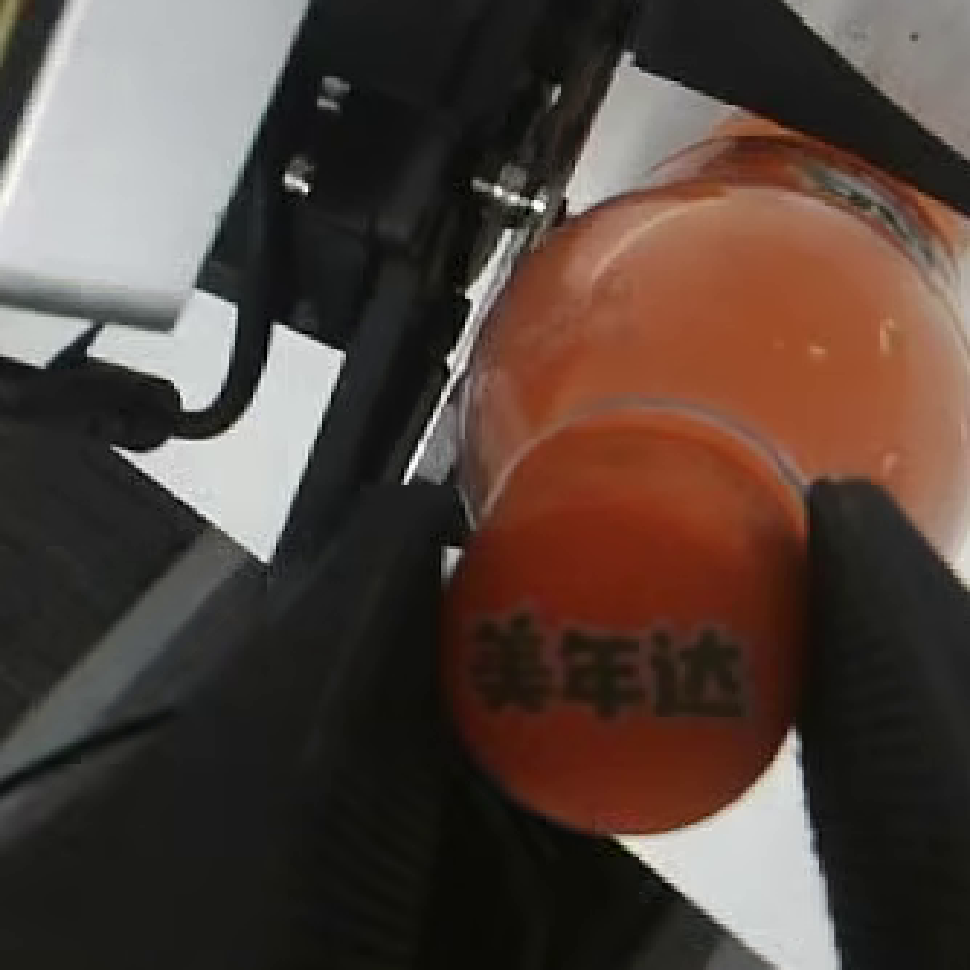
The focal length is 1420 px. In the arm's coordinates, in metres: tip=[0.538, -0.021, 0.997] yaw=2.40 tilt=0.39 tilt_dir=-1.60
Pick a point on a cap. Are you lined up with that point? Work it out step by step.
Cap: at (625, 654)
Where the gripper would land: (632, 591)
Gap right in the picture: about 0.004 m
Gap up in the picture: about 0.001 m
Picture right, in the arm's axes = (cos(yaw), sin(yaw)) = (cos(2.40), sin(2.40)) = (-0.737, 0.675)
Picture up, in the arm's axes = (-sin(yaw), cos(yaw)) = (-0.675, -0.737)
Move = gap right * picture right + gap up * picture up = 0.004 * (-0.737, 0.675) + 0.001 * (-0.675, -0.737) = (-0.004, 0.002) m
Target = tip + move = (0.538, -0.021) + (-0.004, 0.002) = (0.534, -0.019) m
Length of the move = sqrt((-0.004)^2 + 0.002^2) = 0.004 m
Lined up (within 0.02 m)? 0.004 < 0.02, so yes
